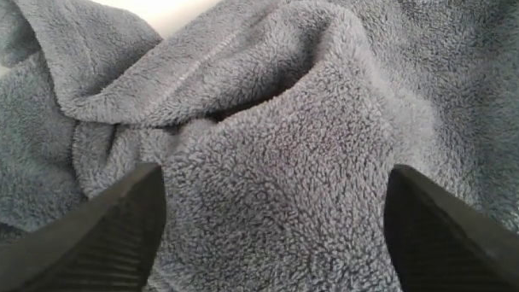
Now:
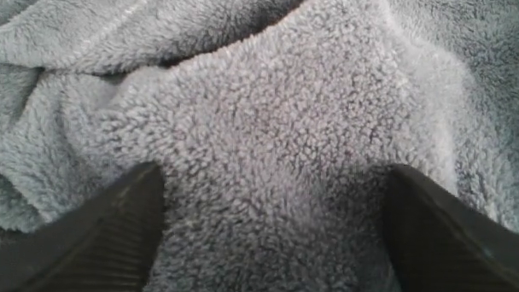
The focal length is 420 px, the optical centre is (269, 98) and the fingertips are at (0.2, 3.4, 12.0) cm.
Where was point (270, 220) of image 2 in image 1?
[289, 234]
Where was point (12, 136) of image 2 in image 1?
[104, 176]
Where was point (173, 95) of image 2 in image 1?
[221, 143]
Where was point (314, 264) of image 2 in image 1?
[328, 266]
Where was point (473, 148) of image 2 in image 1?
[444, 177]
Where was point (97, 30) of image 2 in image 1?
[161, 94]
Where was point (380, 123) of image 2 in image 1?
[371, 152]
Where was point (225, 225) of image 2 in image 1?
[261, 234]
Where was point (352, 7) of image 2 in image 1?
[346, 73]
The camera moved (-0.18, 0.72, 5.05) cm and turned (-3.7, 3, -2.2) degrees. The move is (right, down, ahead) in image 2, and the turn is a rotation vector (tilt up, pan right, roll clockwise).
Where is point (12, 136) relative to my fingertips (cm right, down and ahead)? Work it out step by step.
In image 1: (104, 176)
Lens distortion: small
Corrected for the turn = (104, 176) rotated by (3.7, -3, 2.2) degrees = (77, 143)
Disparity in x = 77 − 12 = 65 px
Pixels from centre = 77 − 269 = -192 px
Depth = (focal length × move right − pixels from centre × move ahead) / disparity = (420 × (-0.18) − (-192) × 5.05) / 65 = (-75.6 − (-969.6)) / 65 = 894 / 65 = 13.8 cm
Right of the camera = (x − centre x) × depth / focal length = (12 − 269) × 13.8 / 420 = -8.4 cm
Down from the camera = (y − centre y) × depth / focal length = (136 − 98) × 13.8 / 420 = 1.2 cm
Offset = (right, down, depth) − fingertips = (-8.4, 1.2, 13.8) − (0.2, 3.4, 12.0) = (-8.6, -2.2, 1.8) cm
If I closed now, would that point be between the fingertips? no
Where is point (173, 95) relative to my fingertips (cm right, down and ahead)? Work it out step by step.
In image 1: (221, 143)
Lens distortion: small
Corrected for the turn = (221, 143) rotated by (3.7, -3, 2.2) degrees = (198, 114)
Disparity in x = 198 − 173 = 25 px
Pixels from centre = 198 − 269 = -71 px
Depth = (focal length × move right − pixels from centre × move ahead) / disparity = (420 × (-0.18) − (-71) × 5.05) / 25 = (-75.6 − (-358.55)) / 25 = 282.95 / 25 = 11.3 cm
Right of the camera = (x − centre x) × depth / focal length = (173 − 269) × 11.3 / 420 = -2.6 cm
Down from the camera = (y − centre y) × depth / focal length = (95 − 98) × 11.3 / 420 = -0.1 cm
Offset = (right, down, depth) − fingertips = (-2.6, -0.1, 11.3) − (0.2, 3.4, 12.0) = (-2.8, -3.5, -0.7) cm
If I closed now, would that point be between the fingertips? no
